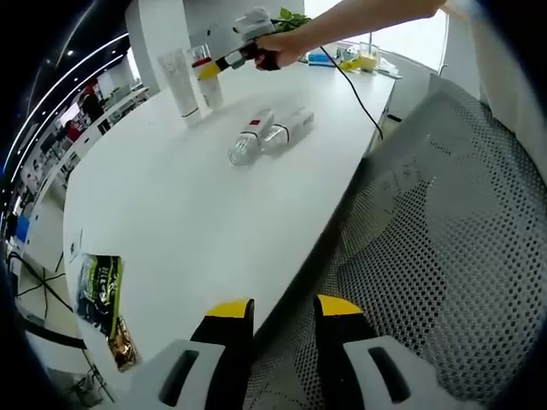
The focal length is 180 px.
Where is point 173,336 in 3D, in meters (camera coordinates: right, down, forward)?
(-0.105, 0.116, 0.122)

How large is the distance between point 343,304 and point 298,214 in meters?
0.110

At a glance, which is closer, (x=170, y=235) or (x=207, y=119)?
(x=170, y=235)

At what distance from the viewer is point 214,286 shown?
0.496 ft

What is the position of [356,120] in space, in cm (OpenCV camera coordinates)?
(14.8, -18.8, 29.8)

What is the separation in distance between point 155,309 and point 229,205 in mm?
147

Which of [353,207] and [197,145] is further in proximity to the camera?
[197,145]

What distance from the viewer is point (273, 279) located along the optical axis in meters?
0.154

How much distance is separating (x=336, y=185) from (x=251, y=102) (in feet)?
1.012

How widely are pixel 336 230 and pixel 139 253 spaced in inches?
9.38

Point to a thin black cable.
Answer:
[364, 108]

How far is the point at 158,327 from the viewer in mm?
125

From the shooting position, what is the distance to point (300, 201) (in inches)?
7.77

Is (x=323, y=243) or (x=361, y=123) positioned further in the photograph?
(x=361, y=123)

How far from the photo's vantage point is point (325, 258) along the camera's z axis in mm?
173

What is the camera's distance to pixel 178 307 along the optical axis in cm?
13.8

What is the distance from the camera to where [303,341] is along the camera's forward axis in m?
0.126

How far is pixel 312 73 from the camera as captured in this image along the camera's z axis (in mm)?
533
